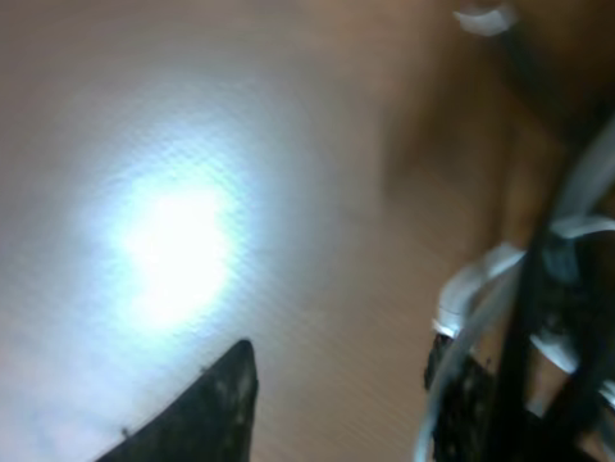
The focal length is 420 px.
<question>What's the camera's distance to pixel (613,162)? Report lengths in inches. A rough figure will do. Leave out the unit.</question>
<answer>6</answer>
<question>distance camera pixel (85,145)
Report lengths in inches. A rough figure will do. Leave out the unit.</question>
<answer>6</answer>
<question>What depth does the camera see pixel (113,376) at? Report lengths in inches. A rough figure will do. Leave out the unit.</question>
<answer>8</answer>
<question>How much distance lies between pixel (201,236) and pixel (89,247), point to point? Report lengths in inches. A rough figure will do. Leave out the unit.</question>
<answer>2</answer>
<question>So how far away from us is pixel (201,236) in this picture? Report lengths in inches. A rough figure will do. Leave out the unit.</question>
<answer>7</answer>
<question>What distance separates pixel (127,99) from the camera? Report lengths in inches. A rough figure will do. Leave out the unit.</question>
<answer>6</answer>
